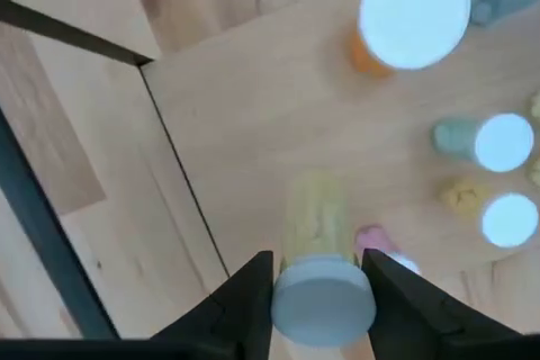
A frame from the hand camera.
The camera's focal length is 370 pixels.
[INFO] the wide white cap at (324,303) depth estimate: 3.4 inches
